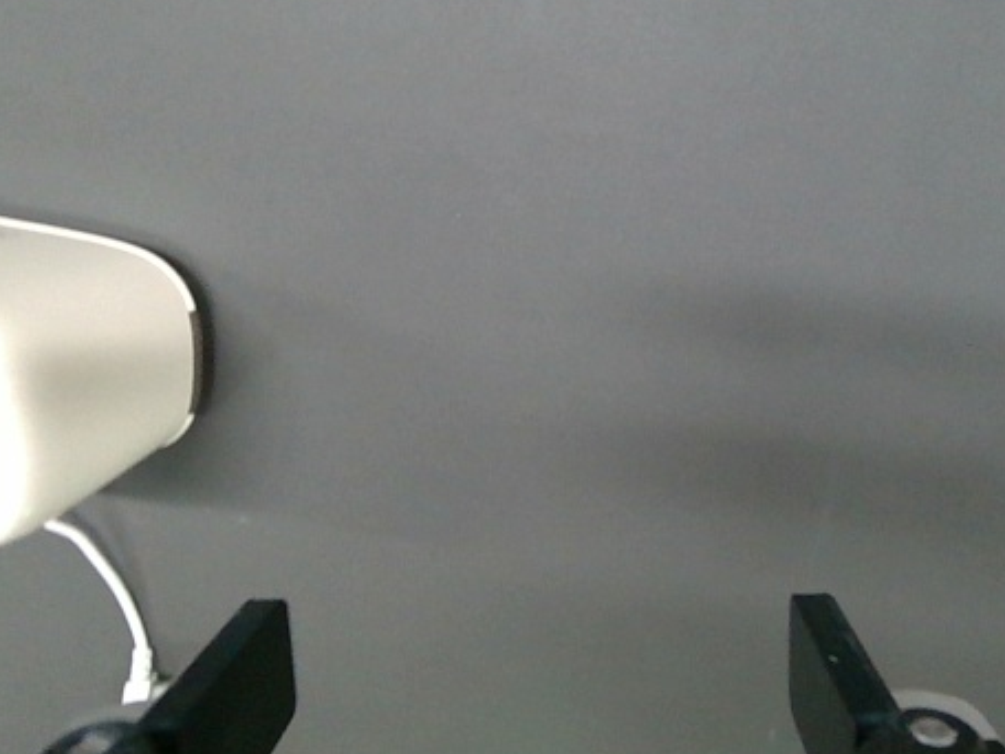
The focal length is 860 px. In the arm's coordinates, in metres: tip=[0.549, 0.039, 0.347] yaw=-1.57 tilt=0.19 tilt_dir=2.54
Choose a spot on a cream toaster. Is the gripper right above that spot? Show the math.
Cream toaster: pixel (18, 375)
Spot straight below the gripper: (646, 286)
Offset right in the picture ≈ -0.289 m
Offset up in the picture ≈ -0.014 m
Picture right, in the arm's axes = (cos(yaw), sin(yaw)) = (cos(-1.57), sin(-1.57)) = (0.001, -1.000)
Picture up, in the arm's axes = (-sin(yaw), cos(yaw)) = (1.000, 0.001)
Move = offset right × picture right + offset up × picture up = -0.289 × (0.001, -1.000) + (-0.014) × (1.000, 0.001) = (-0.014, 0.289) m
Goal = tip + move = (0.549, 0.039) + (-0.014, 0.289) = (0.535, 0.328) m
Distance to move = √((-0.014)² + 0.289²) = 0.289 m
Lined up (within 0.02 m)? 0.289 ≥ 0.02, so no
